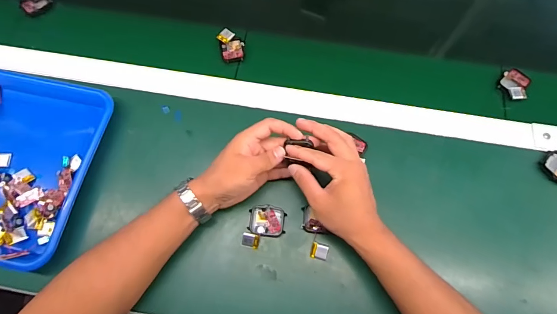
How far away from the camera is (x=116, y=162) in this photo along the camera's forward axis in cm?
45.8

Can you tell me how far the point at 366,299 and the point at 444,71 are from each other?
382 millimetres

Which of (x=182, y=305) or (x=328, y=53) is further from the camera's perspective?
(x=328, y=53)

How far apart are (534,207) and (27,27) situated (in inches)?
31.23

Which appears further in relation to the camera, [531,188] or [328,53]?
[328,53]

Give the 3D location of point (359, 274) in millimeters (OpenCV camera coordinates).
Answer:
(103, 149, 424)

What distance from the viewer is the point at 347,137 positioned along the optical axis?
404 mm

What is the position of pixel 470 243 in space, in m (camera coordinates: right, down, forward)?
(0.249, 0.112, 0.435)

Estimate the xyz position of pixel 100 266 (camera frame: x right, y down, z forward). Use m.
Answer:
(-0.192, 0.118, 0.361)

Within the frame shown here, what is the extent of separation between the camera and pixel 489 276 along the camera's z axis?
0.42 meters

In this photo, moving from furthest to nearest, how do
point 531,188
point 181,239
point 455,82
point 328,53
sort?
point 328,53 → point 455,82 → point 531,188 → point 181,239

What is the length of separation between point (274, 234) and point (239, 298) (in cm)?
8.7

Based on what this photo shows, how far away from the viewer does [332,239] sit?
0.44 m

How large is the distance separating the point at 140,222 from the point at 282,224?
0.17 metres

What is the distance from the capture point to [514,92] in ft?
1.61

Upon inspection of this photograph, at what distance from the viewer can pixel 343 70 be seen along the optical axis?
0.63 meters

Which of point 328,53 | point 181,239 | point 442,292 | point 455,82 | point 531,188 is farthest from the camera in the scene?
point 328,53

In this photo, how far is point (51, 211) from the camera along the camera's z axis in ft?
1.42

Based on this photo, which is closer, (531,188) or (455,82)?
(531,188)

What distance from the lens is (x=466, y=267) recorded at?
1.402ft

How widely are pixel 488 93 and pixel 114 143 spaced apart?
553 millimetres

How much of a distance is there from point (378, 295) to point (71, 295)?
346mm

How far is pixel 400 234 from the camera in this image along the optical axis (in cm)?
45.1
